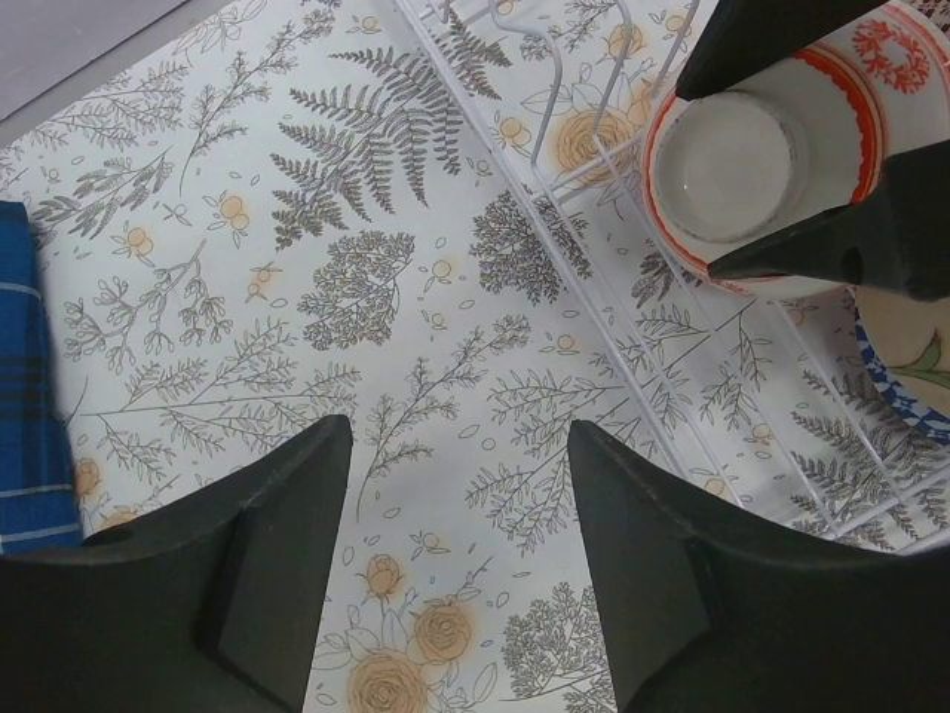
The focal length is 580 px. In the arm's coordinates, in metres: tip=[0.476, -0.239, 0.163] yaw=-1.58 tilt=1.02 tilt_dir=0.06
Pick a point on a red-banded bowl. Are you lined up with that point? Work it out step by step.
Red-banded bowl: at (731, 162)
Going straight down, the gripper lands at: (491, 437)
Offset right in the image ~ 0.085 m
Offset up in the image ~ 0.090 m
Image right, in the arm's axes = (cos(yaw), sin(yaw)) = (cos(-1.58), sin(-1.58)) = (-0.009, -1.000)
Image up, in the arm's axes = (-sin(yaw), cos(yaw)) = (1.000, -0.009)
Move = offset right * image right + offset up * image up = 0.085 * (-0.009, -1.000) + 0.090 * (1.000, -0.009) = (0.089, -0.086) m
Target = tip + move = (0.476, -0.239) + (0.089, -0.086) = (0.565, -0.325) m
Distance to move = sqrt(0.089**2 + (-0.086)**2) = 0.124 m
Lined up (within 0.02 m)? 0.124 >= 0.02, so no
